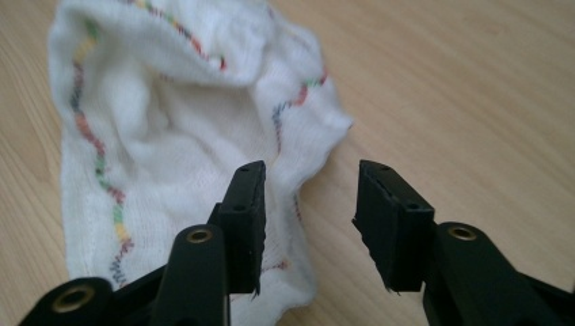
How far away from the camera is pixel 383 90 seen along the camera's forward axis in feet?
0.635

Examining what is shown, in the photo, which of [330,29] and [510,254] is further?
[330,29]

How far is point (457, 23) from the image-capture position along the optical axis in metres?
0.226

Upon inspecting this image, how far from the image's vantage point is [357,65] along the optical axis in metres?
0.202

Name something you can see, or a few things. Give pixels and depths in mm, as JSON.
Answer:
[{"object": "cloth", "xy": [168, 114], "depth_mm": 167}]

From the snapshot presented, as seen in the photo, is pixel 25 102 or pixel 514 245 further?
pixel 25 102

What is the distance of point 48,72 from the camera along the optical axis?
187 mm

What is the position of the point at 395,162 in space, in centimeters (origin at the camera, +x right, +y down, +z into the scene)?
(6.3, -0.1, 17.0)

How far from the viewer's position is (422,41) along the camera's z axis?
0.706 feet

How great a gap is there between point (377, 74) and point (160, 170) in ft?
0.492

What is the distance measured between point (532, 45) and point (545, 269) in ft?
0.548

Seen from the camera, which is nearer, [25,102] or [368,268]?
[368,268]

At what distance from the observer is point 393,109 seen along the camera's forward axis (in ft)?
0.613

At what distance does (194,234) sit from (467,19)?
262 mm

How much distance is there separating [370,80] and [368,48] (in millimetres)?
30

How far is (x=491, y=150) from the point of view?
0.580 feet

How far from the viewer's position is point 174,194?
147 millimetres

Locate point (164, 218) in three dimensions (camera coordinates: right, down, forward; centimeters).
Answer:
(-5.8, 2.6, 14.0)
